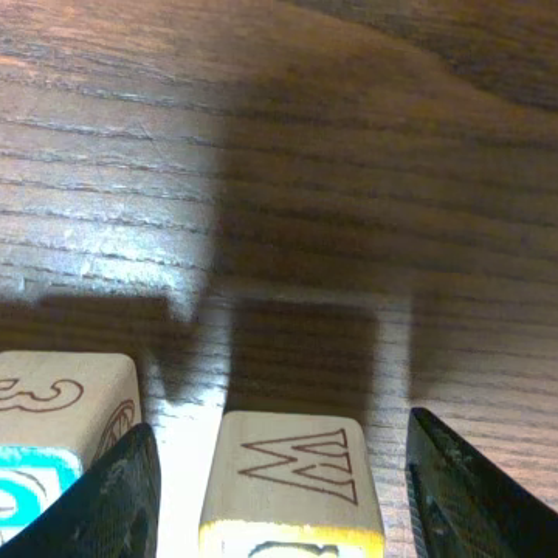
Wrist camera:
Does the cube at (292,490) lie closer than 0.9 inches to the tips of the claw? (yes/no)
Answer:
Yes
